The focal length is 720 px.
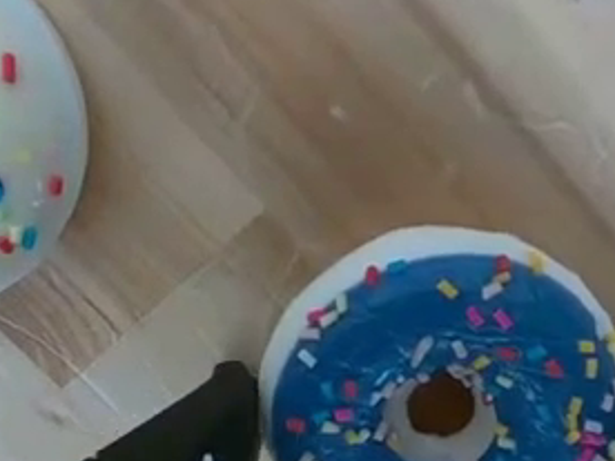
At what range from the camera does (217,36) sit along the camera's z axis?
3.79 inches

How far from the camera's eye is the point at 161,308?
4.14 inches

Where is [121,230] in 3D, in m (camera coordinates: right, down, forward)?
(-0.025, 0.000, 0.103)

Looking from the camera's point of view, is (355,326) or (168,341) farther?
(168,341)

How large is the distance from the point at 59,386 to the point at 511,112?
7.6 cm

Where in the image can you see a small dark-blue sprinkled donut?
[491,344]

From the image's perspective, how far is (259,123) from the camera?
0.098 metres

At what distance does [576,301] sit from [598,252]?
0.020 m

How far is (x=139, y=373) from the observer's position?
10.8 cm

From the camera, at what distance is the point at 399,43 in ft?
0.307

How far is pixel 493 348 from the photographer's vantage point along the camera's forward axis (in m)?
0.080

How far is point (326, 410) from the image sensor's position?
0.082 metres

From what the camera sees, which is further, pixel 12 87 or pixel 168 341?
pixel 168 341

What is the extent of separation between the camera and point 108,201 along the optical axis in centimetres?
10.3

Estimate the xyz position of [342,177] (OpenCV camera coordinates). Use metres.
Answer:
(0.005, -0.007, 0.098)

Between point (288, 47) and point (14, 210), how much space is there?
3.9 cm

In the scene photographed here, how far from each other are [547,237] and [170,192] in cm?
5.2
